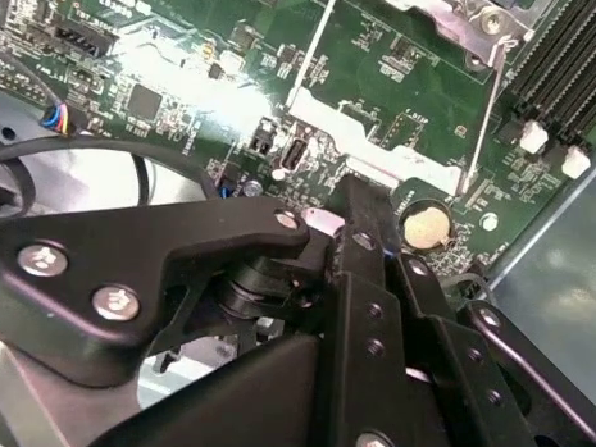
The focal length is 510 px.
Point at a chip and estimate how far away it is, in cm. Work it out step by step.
Pixel: (142, 104)
Edge pixels: (129, 97), (158, 108)
Apparent size = √((158 − 129)² + (108 − 97)²) = 31 px
True size ≈ 1.1 cm
Distance = focal length × true size ÷ apparent size = 510 × 1.1 ÷ 31 = 18.1 cm
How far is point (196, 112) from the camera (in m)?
0.194
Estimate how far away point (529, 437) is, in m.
0.081
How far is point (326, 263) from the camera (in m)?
0.119
